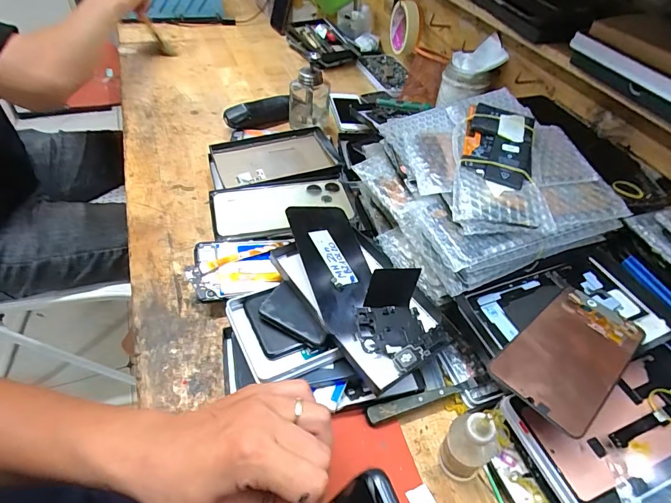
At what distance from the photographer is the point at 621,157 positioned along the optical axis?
17.86 inches

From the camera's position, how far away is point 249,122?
0.664 meters

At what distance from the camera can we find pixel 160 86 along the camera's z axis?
73.2 cm

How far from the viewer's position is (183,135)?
654 millimetres

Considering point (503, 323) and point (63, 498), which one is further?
point (63, 498)

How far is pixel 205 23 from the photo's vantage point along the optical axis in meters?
0.940

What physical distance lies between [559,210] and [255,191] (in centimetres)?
34.0

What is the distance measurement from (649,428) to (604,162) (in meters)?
0.286

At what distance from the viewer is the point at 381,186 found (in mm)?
418

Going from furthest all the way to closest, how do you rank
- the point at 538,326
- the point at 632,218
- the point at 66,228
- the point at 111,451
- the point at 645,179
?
the point at 66,228 → the point at 645,179 → the point at 632,218 → the point at 538,326 → the point at 111,451

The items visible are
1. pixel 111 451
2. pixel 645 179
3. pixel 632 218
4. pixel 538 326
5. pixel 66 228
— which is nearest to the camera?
pixel 111 451

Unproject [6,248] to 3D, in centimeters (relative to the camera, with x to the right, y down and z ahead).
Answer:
(-54.2, -0.5, 66.2)

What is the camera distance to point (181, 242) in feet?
1.626

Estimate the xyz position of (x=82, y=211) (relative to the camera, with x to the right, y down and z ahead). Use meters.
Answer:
(-0.463, -0.073, 0.738)

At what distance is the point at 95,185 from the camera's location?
933mm

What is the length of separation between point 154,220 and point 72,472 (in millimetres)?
319

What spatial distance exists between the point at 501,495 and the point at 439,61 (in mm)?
652

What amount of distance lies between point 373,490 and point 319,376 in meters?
0.174

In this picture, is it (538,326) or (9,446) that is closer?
(9,446)

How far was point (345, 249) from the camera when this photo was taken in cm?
46.0

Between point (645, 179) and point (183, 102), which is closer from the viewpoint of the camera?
point (645, 179)

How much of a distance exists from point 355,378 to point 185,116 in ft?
1.802

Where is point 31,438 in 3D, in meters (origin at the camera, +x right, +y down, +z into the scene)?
(-0.205, 0.126, 0.271)
